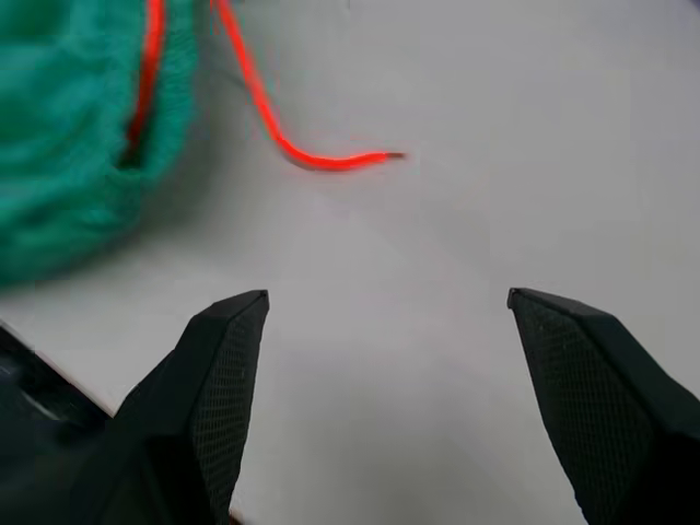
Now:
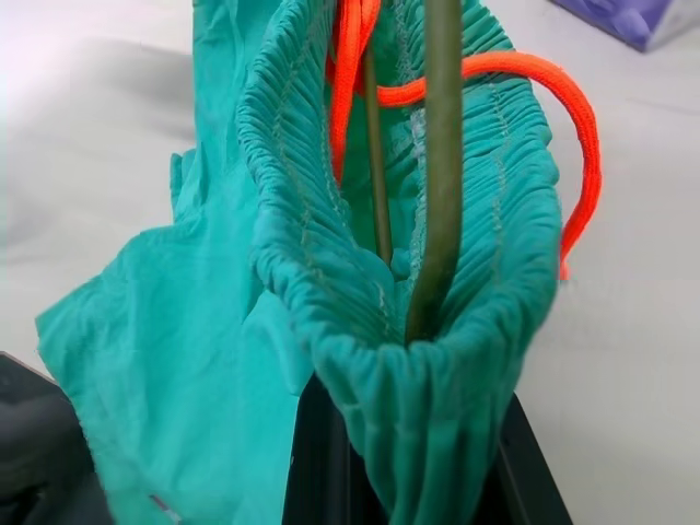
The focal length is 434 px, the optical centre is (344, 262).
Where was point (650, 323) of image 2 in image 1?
[623, 266]
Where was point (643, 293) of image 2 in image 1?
[622, 234]
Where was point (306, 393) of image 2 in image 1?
on the gripper
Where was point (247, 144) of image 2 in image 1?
moved
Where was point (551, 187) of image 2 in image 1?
moved
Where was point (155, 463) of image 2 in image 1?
out of view
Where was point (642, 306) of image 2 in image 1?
[618, 247]
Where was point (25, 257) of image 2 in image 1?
out of view
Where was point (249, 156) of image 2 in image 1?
moved
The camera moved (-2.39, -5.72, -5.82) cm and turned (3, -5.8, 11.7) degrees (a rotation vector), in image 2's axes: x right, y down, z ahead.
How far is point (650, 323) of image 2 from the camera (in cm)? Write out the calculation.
Match in image 1: (623, 266)
Lens distortion: small
Without the rotation = (623, 266) rotated by (-3, 5.8, -11.7) degrees = (686, 224)
Disparity in y = 224 − 323 = -99 px
Pixels from centre = 224 − 262 = -38 px
Depth = (focal length × move down − pixels from centre × move ahead) ÷ disparity = (434 × (-5.72) − (-38) × (-5.82)) ÷ (-99) = (-2482.48 − 221.16) ÷ (-99) = -2703.64 ÷ (-99) = 27.3 cm
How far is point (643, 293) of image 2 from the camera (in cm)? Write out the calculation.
Match in image 1: (622, 234)
Lens distortion: small
Without the rotation = (622, 234) rotated by (-3, 5.8, -11.7) degrees = (676, 191)
Disparity in y = 191 − 293 = -102 px
Pixels from centre = 191 − 262 = -71 px
Depth = (focal length × move down − pixels from centre × move ahead) ÷ disparity = (434 × (-5.72) − (-71) × (-5.82)) ÷ (-102) = (-2482.48 − 413.22) ÷ (-102) = -2895.7 ÷ (-102) = 28.4 cm
